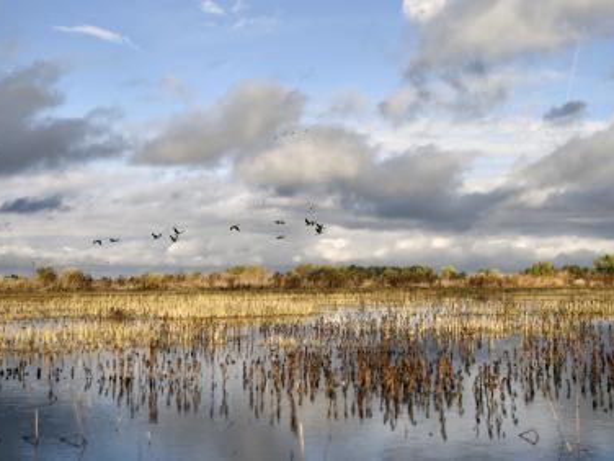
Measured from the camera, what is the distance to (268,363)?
2130 centimetres

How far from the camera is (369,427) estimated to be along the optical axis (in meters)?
14.1

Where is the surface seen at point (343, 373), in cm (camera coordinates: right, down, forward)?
(90, 348, 1835)

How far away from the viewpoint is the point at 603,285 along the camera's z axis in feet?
221

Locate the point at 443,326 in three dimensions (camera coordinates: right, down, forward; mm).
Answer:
(5218, 3656, 28735)

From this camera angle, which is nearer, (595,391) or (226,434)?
(226,434)

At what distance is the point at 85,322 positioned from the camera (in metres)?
31.1

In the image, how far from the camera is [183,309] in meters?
37.1

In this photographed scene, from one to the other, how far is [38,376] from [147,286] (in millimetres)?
47000

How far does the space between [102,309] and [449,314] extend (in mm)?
17815

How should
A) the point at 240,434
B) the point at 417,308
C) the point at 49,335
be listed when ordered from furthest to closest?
the point at 417,308
the point at 49,335
the point at 240,434

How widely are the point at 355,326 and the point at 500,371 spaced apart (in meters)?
10.3

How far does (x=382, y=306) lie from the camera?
42881 mm

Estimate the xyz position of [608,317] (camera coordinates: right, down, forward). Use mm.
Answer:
(14128, 4101, 34994)

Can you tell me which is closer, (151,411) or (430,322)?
(151,411)

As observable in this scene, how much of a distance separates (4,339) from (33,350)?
225 cm

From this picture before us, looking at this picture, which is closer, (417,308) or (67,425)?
(67,425)

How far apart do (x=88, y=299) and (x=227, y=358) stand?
94.3ft

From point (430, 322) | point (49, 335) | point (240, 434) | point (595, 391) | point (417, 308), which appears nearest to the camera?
point (240, 434)

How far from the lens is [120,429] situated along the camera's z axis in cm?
1434

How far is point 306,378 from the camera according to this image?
1763 centimetres

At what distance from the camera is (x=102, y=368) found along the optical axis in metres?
19.7

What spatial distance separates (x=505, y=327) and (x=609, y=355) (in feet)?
28.7
